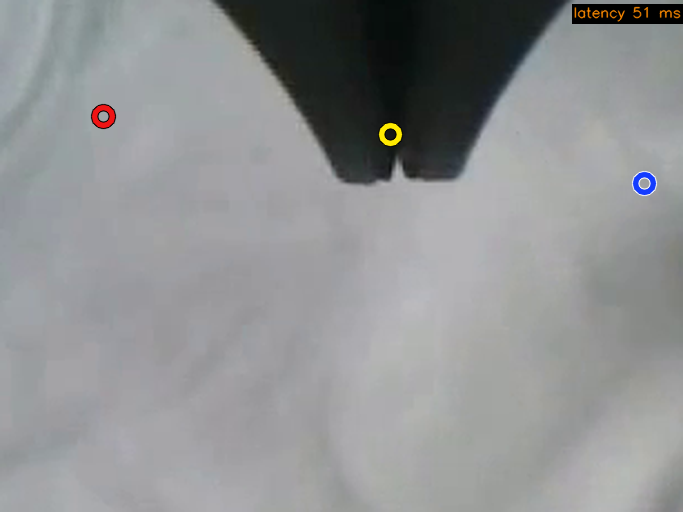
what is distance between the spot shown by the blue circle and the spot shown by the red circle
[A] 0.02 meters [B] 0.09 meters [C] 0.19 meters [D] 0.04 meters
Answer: [B] 0.09 meters
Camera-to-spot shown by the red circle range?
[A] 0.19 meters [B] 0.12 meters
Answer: [A] 0.19 meters
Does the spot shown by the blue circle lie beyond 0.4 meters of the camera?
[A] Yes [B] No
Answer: [B] No
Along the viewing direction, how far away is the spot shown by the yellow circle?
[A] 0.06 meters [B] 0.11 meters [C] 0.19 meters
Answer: [B] 0.11 meters
